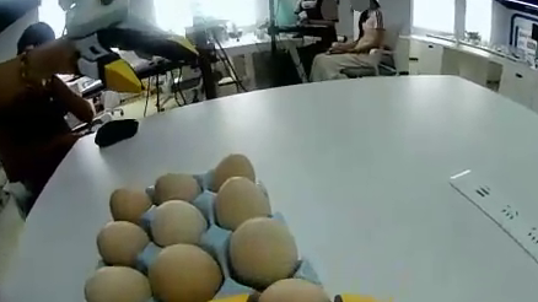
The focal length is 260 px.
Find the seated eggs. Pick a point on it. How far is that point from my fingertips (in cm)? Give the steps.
Where the fingertips would meet: at (316, 280), depth ≈ 12.8 cm
Seated eggs: at (263, 249), depth ≈ 13.9 cm
Forward = object depth − fingertip depth = 13.9 − 12.8 = 1.1 cm
Right of the fingertips ≈ -2.9 cm
Down from the fingertips ≈ -1.4 cm
Total distance = √(forward² + right² + down²) = √(1.1² + (-2.9)² + (-1.4)²) = 3.4 cm
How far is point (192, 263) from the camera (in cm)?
12.6
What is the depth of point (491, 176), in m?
0.263
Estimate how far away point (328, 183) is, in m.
0.270
